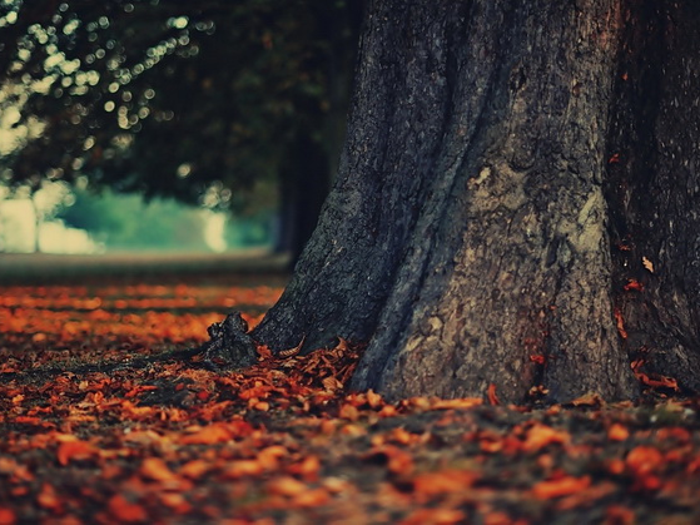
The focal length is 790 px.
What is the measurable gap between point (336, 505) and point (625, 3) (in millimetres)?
3934

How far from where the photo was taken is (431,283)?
4477mm

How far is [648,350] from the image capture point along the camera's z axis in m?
4.93

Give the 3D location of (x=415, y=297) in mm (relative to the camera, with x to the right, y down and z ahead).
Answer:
(372, 201, 4541)

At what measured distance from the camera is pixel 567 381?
437 cm

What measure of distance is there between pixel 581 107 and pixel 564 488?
2613 millimetres

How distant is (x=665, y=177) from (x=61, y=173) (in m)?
14.7

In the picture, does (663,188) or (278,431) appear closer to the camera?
(278,431)

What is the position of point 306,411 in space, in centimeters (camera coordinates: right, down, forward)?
(-23, 79, 421)

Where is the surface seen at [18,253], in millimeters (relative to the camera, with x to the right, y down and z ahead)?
(-23654, -624, 55637)

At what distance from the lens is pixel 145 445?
3.68 m

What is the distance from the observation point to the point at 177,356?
232 inches

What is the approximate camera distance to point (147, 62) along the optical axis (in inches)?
583

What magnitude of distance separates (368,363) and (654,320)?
187 cm

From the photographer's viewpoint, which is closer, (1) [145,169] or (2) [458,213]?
(2) [458,213]

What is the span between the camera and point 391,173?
17.4ft

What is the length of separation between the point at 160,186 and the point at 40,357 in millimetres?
18599

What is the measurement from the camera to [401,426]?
376 cm

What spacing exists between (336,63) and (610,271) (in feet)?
38.6

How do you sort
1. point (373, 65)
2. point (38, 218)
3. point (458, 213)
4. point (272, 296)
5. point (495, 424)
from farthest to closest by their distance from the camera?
point (38, 218) > point (272, 296) > point (373, 65) > point (458, 213) > point (495, 424)

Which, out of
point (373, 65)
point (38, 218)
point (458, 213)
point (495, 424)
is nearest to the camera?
point (495, 424)

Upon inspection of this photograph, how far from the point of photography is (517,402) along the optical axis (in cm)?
429
